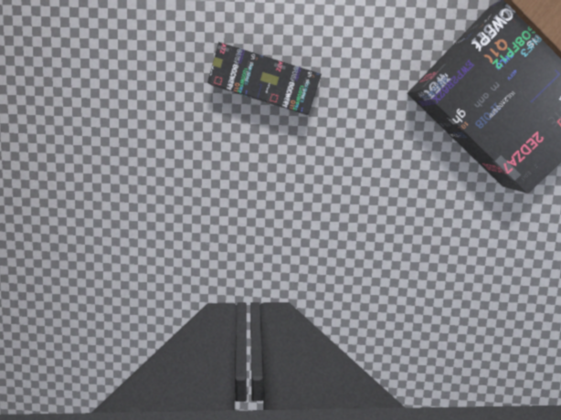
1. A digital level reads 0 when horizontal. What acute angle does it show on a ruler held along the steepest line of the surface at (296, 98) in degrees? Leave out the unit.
0
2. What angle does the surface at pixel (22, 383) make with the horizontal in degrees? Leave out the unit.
0
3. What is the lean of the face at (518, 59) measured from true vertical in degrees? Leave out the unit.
90
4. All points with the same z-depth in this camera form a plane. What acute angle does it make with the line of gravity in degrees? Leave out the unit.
80
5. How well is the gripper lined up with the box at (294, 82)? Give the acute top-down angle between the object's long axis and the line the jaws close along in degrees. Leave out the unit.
17
